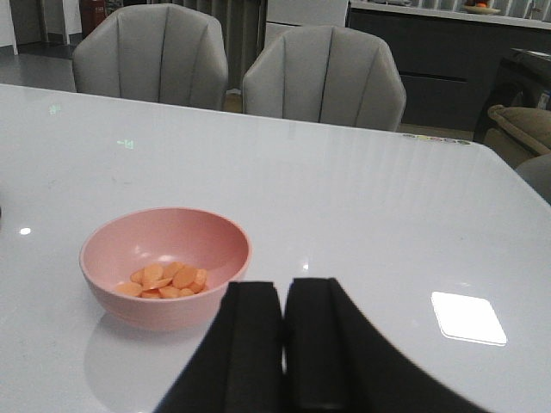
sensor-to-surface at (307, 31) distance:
132 cm
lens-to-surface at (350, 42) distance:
130 cm
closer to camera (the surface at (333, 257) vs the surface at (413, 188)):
the surface at (333, 257)
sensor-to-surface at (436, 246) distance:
51 cm
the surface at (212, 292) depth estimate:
31 cm
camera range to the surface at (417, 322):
39 cm
